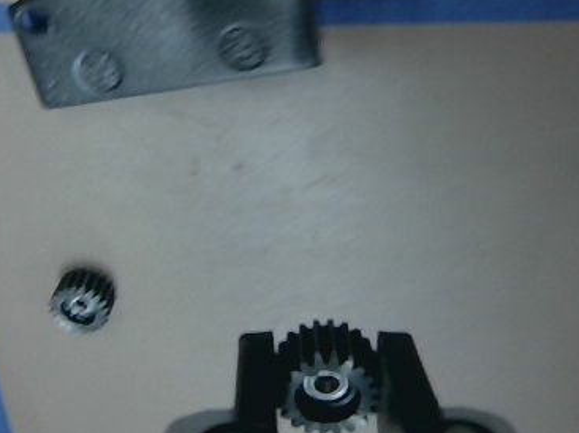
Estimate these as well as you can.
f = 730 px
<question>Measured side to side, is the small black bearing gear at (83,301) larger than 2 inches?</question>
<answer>no</answer>
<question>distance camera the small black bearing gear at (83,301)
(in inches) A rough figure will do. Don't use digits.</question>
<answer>ten inches</answer>
